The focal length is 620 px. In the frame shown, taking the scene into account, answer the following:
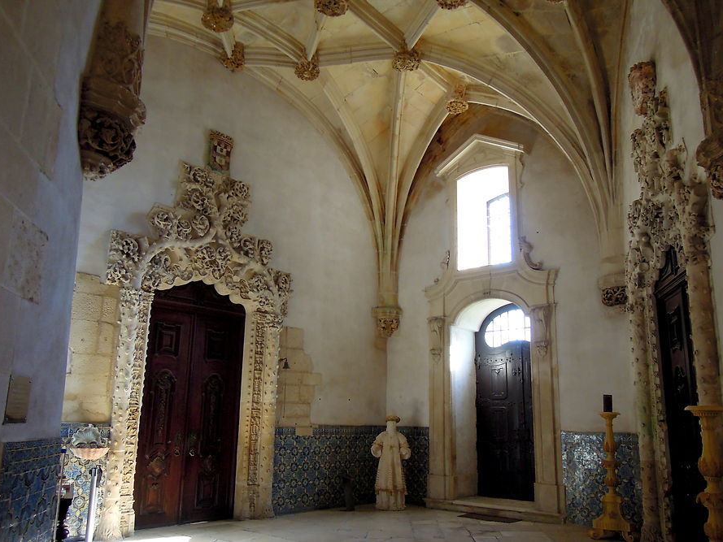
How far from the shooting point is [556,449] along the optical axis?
27.7 ft

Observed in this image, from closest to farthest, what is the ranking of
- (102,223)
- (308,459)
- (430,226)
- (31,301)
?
(31,301), (102,223), (308,459), (430,226)

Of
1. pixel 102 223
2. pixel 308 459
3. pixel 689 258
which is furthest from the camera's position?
pixel 308 459

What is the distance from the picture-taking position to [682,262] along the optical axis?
4780 mm

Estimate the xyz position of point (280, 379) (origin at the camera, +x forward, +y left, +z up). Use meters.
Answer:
(8.78, 1.15, -1.55)

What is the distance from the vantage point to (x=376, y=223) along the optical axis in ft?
35.2

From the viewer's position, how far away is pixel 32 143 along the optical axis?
281cm

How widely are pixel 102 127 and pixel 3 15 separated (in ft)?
3.76

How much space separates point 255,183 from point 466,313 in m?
3.92

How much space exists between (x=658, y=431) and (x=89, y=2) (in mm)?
6048

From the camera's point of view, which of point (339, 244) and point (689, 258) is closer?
point (689, 258)

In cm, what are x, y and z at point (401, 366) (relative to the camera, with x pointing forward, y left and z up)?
(1043, -67, -161)

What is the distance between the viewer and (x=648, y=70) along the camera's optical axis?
230 inches

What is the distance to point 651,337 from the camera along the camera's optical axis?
633 cm

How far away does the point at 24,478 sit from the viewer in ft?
9.56

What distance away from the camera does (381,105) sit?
10.1 m

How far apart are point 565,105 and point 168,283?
558cm

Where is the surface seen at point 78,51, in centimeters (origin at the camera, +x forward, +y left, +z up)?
(341, 156, 121)

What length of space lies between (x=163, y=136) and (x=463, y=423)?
6170 mm

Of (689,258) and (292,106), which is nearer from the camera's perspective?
(689,258)

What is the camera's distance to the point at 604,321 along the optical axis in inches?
329

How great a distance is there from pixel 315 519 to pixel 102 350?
3.50 metres

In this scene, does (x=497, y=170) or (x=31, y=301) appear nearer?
(x=31, y=301)
